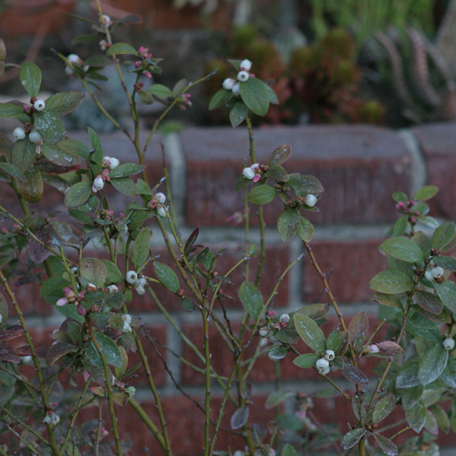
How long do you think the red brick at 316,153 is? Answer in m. It's about 0.20 m long.
